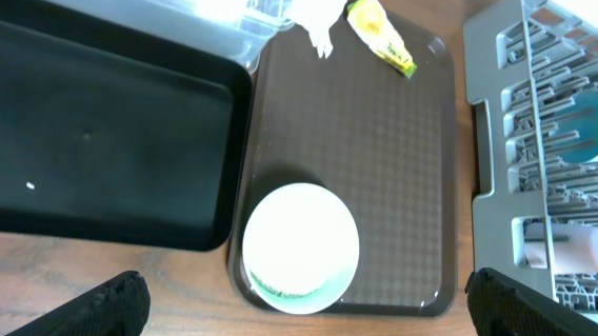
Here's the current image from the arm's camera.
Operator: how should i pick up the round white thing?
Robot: grip it gently by its rim and lift it slowly, keeping it level.
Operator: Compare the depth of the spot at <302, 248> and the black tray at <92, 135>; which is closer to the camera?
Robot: The black tray.
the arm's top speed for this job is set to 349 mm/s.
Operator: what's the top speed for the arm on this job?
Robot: 349 mm/s
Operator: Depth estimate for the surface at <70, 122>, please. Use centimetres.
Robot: Approx. 30.4 centimetres.
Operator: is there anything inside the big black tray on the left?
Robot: no, the part of it that's in view looks empty.
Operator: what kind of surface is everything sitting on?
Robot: it's all on a brown, wood-look surface.
